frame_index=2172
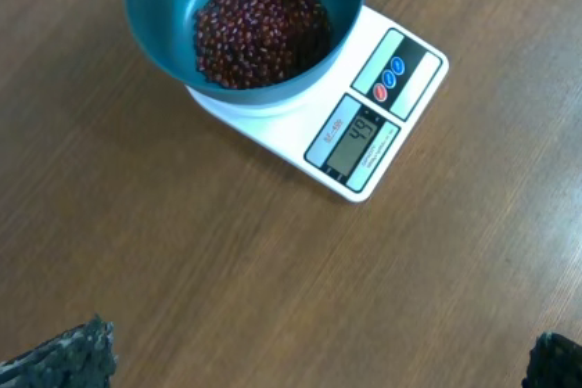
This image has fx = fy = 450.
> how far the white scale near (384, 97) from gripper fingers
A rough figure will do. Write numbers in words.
Twelve inches
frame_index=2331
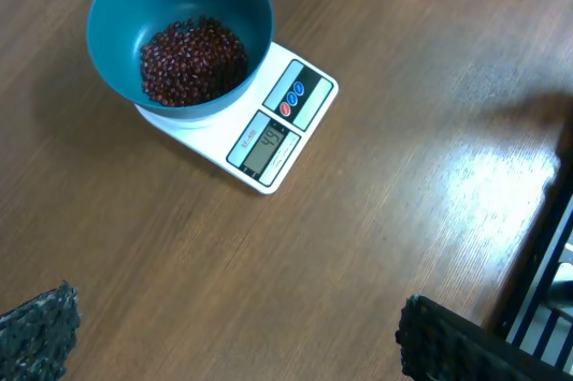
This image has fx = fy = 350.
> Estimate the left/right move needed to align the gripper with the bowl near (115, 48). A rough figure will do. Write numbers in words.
Left by five inches
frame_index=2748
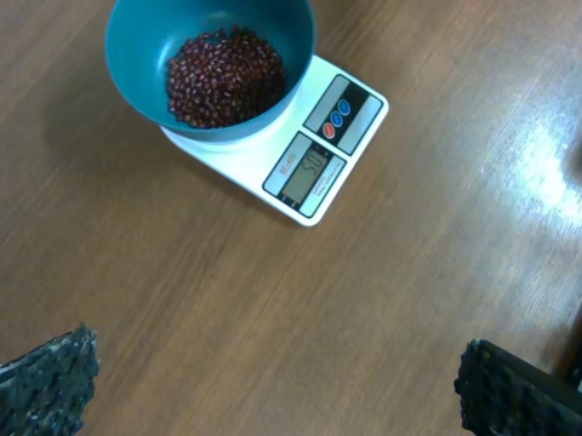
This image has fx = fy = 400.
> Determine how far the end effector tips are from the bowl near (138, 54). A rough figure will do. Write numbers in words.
Thirteen inches
